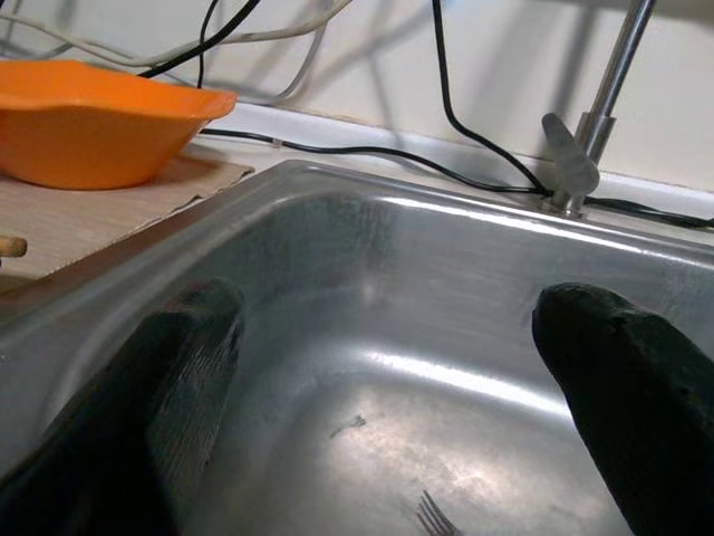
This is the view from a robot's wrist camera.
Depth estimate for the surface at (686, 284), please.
14.7 in, roughly.
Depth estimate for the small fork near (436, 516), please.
12.3 in, roughly.
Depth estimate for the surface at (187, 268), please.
8.9 in, roughly.
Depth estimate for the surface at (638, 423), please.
2.7 in, roughly.
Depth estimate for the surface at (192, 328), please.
2.8 in, roughly.
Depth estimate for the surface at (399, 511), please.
12.4 in, roughly.
